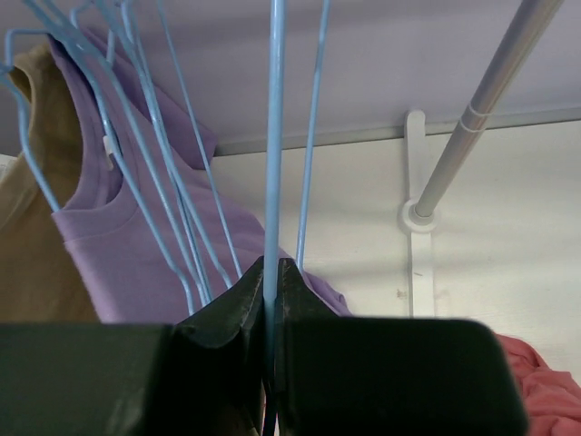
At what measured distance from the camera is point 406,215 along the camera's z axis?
1.720 ft

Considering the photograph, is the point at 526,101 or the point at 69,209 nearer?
the point at 69,209

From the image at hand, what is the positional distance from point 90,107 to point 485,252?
531mm

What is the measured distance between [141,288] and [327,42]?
38.3 centimetres

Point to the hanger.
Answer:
(274, 136)

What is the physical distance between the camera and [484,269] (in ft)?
1.678

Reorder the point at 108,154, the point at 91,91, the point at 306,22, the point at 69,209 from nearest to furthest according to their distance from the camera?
the point at 69,209 → the point at 108,154 → the point at 91,91 → the point at 306,22

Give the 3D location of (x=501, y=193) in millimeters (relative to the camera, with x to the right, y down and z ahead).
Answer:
(335, -46, 548)

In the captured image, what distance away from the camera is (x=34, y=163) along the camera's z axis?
278 mm

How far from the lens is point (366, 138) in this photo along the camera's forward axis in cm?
60.9

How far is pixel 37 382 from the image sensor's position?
31mm

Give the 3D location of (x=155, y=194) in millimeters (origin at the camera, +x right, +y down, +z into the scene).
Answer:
(-117, -26, 317)

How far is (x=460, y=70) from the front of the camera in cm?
50.9

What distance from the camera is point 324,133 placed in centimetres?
61.9

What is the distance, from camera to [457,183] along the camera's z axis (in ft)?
1.842

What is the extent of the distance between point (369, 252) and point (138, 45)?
408 mm

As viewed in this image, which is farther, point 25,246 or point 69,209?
point 25,246

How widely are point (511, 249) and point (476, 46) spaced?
290 mm
